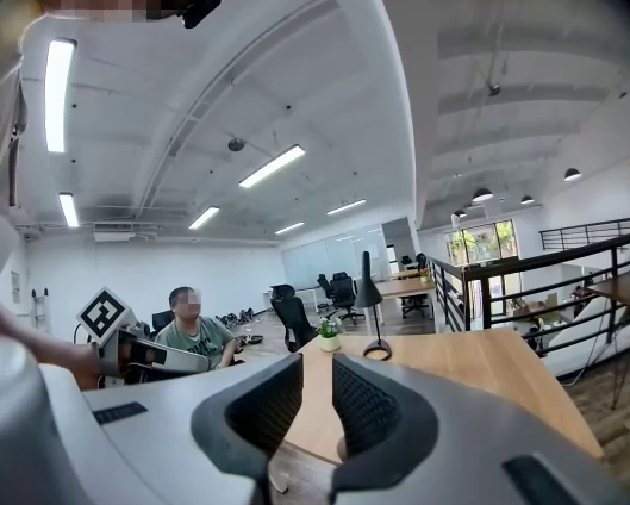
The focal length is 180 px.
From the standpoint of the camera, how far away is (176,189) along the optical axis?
339.4 centimetres

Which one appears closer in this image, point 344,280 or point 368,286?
point 368,286

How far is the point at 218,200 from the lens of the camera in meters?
4.520

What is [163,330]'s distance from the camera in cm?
92.4

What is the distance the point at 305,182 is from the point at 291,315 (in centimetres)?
388.1

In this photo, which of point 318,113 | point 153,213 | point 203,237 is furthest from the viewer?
point 203,237

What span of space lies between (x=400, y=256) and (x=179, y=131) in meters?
6.031

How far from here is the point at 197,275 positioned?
466.4 centimetres

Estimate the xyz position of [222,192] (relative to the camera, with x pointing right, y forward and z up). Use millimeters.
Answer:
(-2335, 4175, 1549)

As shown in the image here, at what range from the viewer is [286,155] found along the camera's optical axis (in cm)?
228.7

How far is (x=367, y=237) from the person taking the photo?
226.68 inches

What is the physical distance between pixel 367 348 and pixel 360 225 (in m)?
5.368

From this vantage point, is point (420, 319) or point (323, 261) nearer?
point (420, 319)

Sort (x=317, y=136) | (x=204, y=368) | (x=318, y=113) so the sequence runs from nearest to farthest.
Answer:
(x=204, y=368) < (x=318, y=113) < (x=317, y=136)

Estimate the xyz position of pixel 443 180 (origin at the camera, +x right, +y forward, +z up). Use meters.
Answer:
(3.945, 4.694, 2.303)

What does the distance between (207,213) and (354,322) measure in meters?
3.827

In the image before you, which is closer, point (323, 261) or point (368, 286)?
point (368, 286)

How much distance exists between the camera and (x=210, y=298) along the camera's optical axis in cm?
477.1

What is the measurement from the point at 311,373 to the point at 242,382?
2.739ft

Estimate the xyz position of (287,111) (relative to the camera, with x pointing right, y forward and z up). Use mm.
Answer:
(-417, 2379, 2168)

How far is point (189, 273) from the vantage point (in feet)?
14.799

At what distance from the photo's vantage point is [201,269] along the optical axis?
4.841 metres

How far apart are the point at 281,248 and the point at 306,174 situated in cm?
334.6
